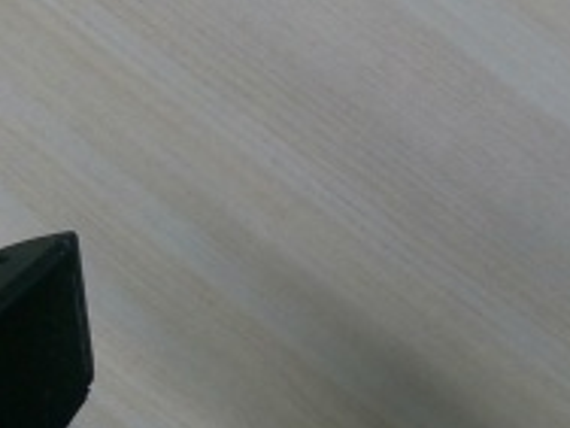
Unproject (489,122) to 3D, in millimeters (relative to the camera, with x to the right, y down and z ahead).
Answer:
(50, -22, 156)

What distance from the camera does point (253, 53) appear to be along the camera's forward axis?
0.161 metres

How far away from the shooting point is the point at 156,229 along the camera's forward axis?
156 millimetres

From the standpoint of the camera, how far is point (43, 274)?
0.080 meters

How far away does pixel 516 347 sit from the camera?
14.7 centimetres

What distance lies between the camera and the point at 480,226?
0.498ft

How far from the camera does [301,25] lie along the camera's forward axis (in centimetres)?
16.2

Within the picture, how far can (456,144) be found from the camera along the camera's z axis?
0.509 feet

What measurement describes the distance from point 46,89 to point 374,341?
0.097 metres

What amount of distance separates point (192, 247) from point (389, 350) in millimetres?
51

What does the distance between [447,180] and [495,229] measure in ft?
0.053

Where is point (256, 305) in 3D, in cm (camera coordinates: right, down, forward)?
(-0.6, 2.1, 15.2)

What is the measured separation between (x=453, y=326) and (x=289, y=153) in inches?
2.18

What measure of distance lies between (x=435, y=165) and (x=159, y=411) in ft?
0.277

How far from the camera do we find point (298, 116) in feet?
0.519

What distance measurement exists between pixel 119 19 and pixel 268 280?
0.240 ft

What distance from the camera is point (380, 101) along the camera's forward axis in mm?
158

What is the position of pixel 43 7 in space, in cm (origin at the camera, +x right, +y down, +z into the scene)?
(-5.8, -5.0, 16.6)
